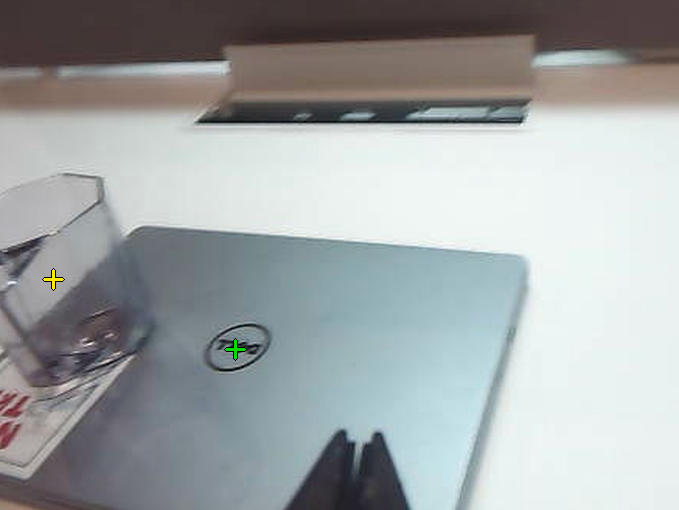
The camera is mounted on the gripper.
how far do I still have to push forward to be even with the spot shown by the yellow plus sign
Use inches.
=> That'd be 9.4 inches.
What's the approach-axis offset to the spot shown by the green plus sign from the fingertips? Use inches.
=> Around 10.1 inches to go.
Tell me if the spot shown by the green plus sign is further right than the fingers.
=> No.
